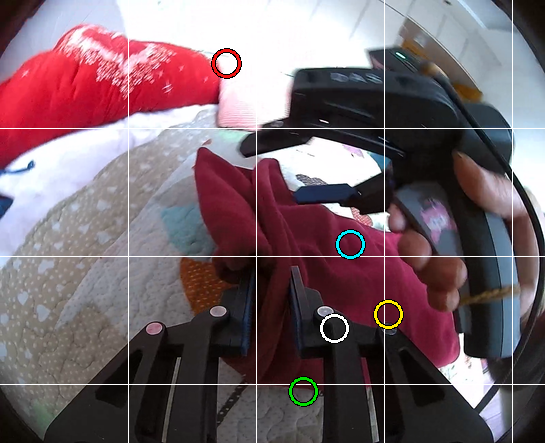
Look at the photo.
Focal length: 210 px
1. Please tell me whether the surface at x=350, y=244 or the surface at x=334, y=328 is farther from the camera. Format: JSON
{"estimate": "surface at x=350, y=244"}
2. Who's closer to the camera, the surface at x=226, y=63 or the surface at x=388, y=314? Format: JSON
{"estimate": "surface at x=388, y=314"}
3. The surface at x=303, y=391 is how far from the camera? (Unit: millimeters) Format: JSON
{"estimate_mm": 123}
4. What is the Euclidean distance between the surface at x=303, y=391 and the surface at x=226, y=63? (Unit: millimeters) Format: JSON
{"estimate_mm": 829}
